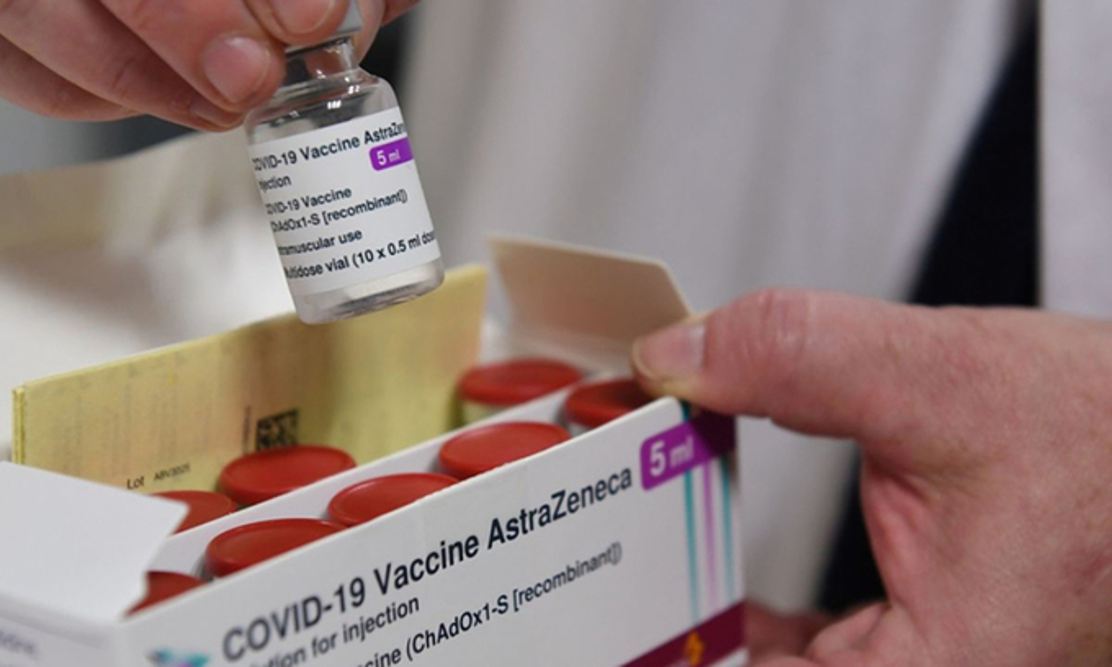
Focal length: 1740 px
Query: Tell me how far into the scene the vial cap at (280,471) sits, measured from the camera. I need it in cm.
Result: Approximately 26.7 cm.
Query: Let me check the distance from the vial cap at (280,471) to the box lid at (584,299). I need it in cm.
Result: It comes to 6.8 cm.
